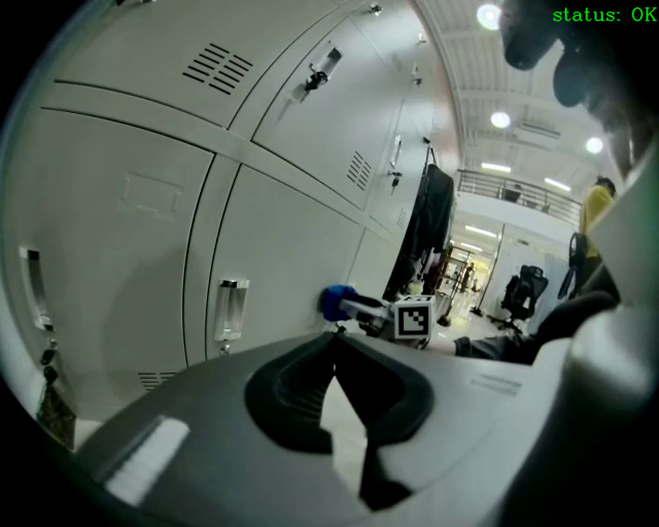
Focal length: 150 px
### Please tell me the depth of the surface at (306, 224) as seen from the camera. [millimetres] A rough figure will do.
247 millimeters

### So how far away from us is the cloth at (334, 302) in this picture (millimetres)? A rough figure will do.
325 millimeters

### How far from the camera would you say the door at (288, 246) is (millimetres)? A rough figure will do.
238 millimeters

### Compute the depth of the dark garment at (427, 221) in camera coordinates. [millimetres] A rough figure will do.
1020 millimeters

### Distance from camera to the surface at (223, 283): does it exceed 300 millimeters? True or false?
False

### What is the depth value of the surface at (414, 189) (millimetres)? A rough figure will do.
525 millimeters

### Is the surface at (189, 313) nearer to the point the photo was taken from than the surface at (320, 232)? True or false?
True

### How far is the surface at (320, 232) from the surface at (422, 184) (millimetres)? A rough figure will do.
1105 millimeters

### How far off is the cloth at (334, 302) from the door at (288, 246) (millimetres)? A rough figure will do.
158 millimeters

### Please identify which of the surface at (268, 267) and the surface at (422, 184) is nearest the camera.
The surface at (268, 267)

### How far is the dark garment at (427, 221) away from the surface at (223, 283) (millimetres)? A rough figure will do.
1245 millimeters

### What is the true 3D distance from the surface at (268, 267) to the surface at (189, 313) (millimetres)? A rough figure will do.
128 millimeters

